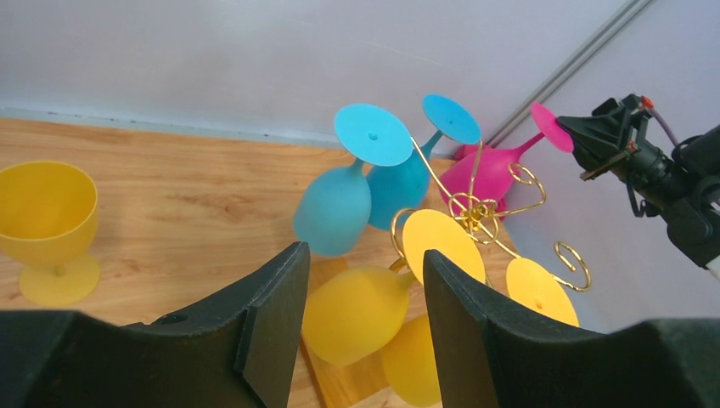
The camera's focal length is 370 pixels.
Input: Is the surface at 93,49 or the rack seen at 475,208 the nearer one? Reply in plain English.
Output: That would be the rack seen at 475,208.
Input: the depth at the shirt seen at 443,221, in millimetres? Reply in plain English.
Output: I can't see the shirt here.
